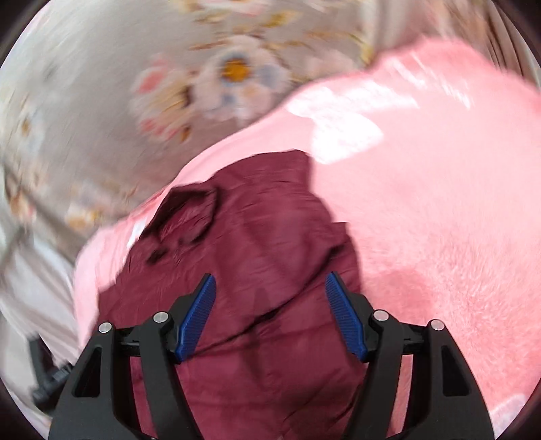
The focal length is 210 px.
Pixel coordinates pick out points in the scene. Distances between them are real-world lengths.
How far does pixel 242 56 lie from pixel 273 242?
0.409 meters

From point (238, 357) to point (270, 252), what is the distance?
0.099 meters

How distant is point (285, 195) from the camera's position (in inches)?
8.54

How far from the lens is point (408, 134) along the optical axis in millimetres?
207

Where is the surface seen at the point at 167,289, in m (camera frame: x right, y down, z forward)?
(-0.146, 0.100, 0.258)

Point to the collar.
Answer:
[189, 217]

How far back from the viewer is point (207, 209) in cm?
30.2

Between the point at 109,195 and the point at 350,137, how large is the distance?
2.231 ft

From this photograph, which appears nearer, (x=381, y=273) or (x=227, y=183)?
(x=381, y=273)

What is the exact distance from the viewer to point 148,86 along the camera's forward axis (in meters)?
0.325

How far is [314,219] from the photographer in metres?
0.183

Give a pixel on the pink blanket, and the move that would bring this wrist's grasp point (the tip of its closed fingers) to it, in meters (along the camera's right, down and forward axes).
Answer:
(440, 203), offset (0.152, -0.051, 0.012)

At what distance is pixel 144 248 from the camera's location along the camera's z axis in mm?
376

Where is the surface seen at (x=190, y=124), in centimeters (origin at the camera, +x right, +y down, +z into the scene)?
(-19.3, -23.0, 44.0)

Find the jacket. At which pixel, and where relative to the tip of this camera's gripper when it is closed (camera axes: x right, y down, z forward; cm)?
(264, 237), offset (-0.7, -1.9, 7.5)

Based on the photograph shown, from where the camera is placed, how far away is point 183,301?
85 mm

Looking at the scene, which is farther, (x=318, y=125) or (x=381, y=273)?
(x=318, y=125)

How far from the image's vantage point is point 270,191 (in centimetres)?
23.3

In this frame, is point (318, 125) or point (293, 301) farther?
point (318, 125)

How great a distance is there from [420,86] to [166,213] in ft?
1.897
